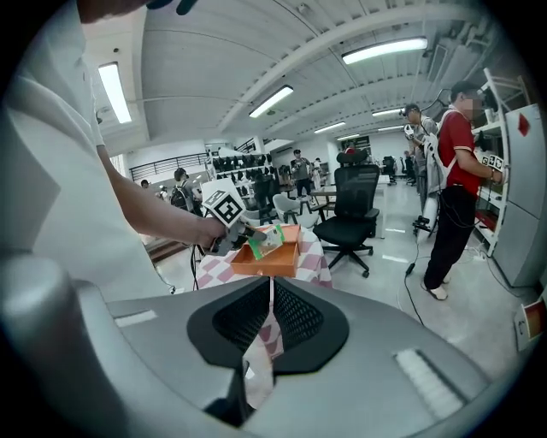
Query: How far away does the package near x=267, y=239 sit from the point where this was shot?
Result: Approximately 0.41m
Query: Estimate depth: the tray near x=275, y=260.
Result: Approximately 0.51m
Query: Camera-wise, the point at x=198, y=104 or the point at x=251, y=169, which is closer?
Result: The point at x=198, y=104
